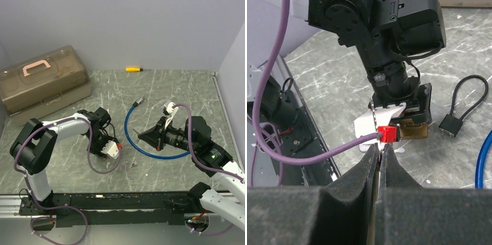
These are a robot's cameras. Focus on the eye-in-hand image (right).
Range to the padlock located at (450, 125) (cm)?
The depth is 38.8 cm.
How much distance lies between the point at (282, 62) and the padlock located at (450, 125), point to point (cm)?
About 57.1 cm, straight-line.
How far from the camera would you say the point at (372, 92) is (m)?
Estimated at 0.519 m.
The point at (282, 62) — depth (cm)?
The point at (282, 62) sits about 72.3 cm away.
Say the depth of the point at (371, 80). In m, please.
0.322 m.
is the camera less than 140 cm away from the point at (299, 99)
Yes.
